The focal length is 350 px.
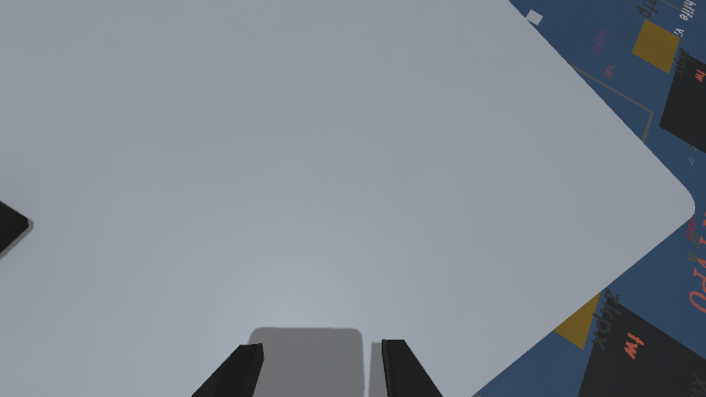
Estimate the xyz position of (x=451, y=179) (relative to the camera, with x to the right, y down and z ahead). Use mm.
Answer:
(49, -10, 175)

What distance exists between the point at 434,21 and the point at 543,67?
0.073m

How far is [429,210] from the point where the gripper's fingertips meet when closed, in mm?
80

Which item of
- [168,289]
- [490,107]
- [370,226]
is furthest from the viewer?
[490,107]

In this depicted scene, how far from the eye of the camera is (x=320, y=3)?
0.686 feet

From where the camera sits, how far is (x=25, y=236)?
0.136 m

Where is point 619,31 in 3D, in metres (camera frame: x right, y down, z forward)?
(0.183, -0.115, 0.242)

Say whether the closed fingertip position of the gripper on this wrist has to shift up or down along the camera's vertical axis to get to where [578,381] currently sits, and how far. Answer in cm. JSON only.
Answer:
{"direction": "down", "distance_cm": 2.5}

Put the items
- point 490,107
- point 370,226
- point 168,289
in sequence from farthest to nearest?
point 490,107, point 370,226, point 168,289

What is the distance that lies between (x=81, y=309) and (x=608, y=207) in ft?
0.788

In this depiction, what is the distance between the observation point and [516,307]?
0.154m

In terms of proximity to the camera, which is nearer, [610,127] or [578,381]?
[578,381]

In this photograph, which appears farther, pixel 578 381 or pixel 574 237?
pixel 574 237

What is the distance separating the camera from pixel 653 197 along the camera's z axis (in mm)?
188

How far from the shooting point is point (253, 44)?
19.0 centimetres

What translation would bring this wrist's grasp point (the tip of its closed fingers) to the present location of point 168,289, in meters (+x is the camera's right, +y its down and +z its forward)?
(-0.061, -0.016, 0.017)

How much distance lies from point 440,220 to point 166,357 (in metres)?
0.125

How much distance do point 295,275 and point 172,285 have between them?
4.7 cm

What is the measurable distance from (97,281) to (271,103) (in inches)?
4.20

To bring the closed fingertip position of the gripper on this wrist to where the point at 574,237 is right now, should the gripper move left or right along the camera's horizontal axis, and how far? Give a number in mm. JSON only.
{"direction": "right", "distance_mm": 118}

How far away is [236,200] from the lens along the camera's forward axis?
154mm

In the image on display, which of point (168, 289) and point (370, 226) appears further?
point (370, 226)

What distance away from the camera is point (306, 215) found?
156mm

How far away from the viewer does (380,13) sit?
0.699ft

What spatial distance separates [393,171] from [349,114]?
0.038m

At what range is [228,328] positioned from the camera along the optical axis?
134mm

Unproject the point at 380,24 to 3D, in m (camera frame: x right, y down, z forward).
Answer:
(0.016, -0.103, 0.209)
